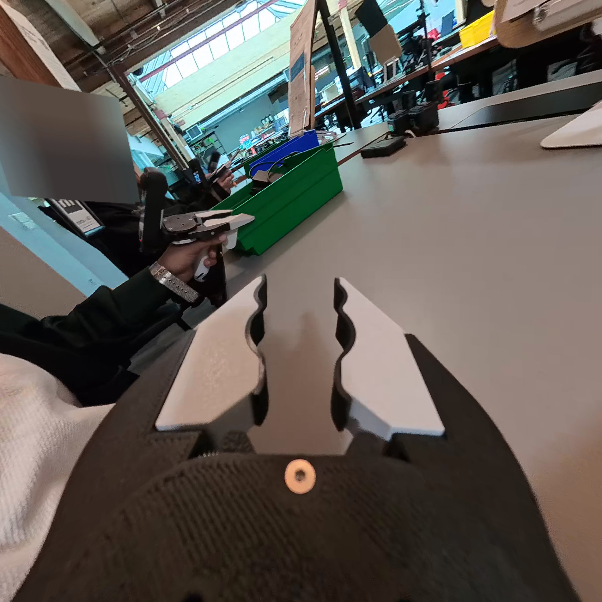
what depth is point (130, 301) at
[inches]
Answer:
roughly 16.1 inches
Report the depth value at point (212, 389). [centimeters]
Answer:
roughly 7.1 centimeters
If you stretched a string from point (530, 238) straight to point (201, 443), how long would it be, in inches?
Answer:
roughly 12.1 inches
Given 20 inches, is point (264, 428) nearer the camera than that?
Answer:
yes
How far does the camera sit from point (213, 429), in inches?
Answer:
roughly 2.5 inches
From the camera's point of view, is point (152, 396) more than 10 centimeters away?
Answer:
no
